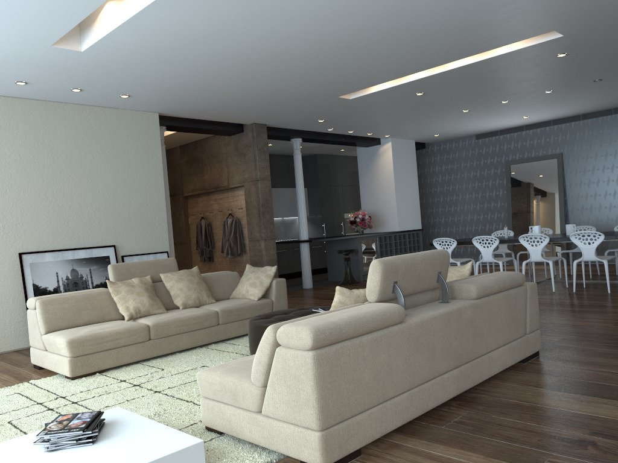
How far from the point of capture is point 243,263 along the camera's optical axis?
31.5 feet

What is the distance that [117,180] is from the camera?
7248 millimetres

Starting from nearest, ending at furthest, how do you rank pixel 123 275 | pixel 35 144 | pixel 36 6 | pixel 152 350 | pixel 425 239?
pixel 36 6
pixel 152 350
pixel 123 275
pixel 35 144
pixel 425 239

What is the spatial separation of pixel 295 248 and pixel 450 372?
943cm

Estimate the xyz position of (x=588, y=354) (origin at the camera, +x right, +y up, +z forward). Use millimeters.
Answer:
(2179, -963, 4178)

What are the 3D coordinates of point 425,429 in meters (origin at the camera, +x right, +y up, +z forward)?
(0.64, -1.09, 2.95)

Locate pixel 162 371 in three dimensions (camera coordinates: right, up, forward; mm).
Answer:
(-1280, -1217, 4661)

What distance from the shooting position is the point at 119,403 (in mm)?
3820

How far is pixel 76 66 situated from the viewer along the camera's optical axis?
546 centimetres

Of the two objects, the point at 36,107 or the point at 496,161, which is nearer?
the point at 36,107

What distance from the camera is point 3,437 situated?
130 inches

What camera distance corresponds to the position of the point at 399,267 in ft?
10.6

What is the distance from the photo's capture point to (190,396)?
12.6 feet

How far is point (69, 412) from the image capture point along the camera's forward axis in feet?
12.1

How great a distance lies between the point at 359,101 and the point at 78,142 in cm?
398

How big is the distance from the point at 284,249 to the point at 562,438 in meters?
9.89

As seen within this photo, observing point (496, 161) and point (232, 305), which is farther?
point (496, 161)

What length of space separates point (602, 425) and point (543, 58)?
197 inches

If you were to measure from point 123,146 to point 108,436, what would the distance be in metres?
5.34

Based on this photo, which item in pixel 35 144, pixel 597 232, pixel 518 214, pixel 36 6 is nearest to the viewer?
pixel 36 6

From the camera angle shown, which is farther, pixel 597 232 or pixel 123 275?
pixel 597 232

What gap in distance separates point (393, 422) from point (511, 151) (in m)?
10.1

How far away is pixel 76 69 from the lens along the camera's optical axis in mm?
5571
